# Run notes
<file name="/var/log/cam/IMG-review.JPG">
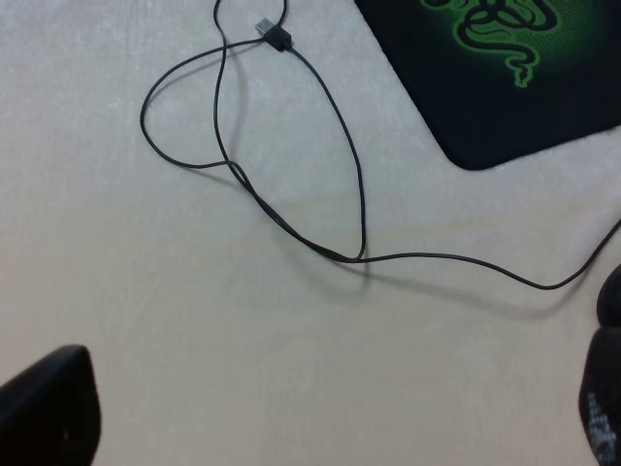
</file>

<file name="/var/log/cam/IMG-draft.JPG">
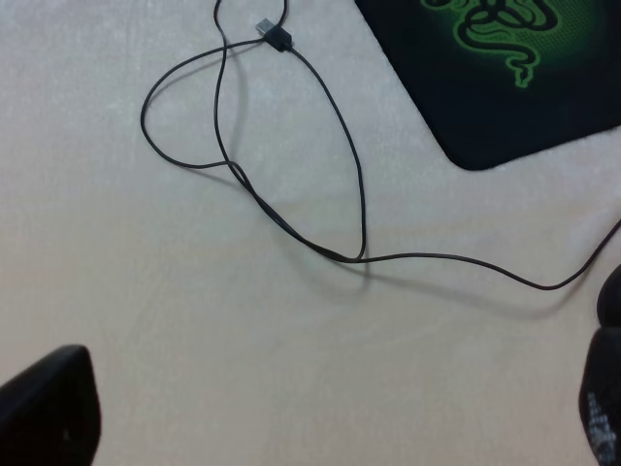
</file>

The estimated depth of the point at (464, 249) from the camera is 15 inches.
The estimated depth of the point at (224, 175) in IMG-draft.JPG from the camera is 16 inches.
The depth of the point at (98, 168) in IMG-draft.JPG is 16 inches.
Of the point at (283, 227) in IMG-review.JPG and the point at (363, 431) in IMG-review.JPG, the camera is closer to the point at (363, 431) in IMG-review.JPG.
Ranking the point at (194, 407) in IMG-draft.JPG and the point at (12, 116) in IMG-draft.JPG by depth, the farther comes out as the point at (12, 116) in IMG-draft.JPG.
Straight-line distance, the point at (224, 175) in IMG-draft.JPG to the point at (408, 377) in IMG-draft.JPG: 7 inches.
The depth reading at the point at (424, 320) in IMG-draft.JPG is 14 inches.
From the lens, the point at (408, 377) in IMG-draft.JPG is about 13 inches away.
